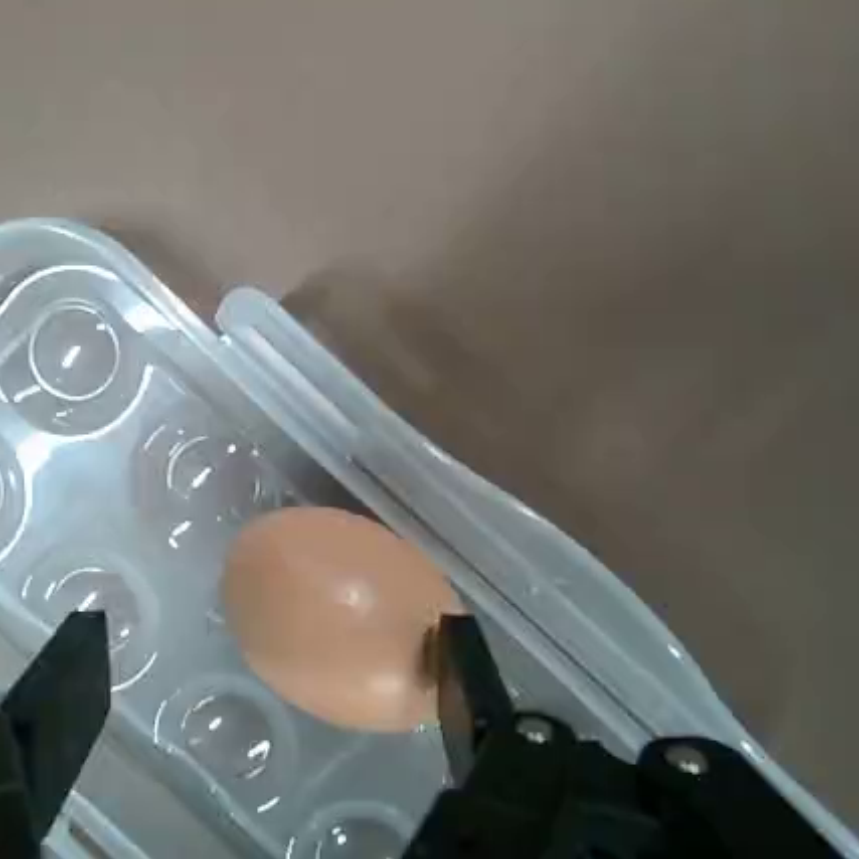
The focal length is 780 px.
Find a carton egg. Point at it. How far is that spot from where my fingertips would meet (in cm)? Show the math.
Where the fingertips would meet: at (275, 642), depth ≈ 15.6 cm
Carton egg: at (334, 618), depth ≈ 16.1 cm
Ahead = object depth − fingertip depth = 16.1 − 15.6 = 0.5 cm
Right of the fingertips ≈ 1.2 cm
Down from the fingertips ≈ -0.3 cm
Total distance = √(ahead² + right² + down²) = √(0.5² + 1.2² + (-0.3)²) = 1.3 cm
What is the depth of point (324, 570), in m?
0.16
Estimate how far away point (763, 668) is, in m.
0.19
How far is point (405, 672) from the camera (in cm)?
16.0
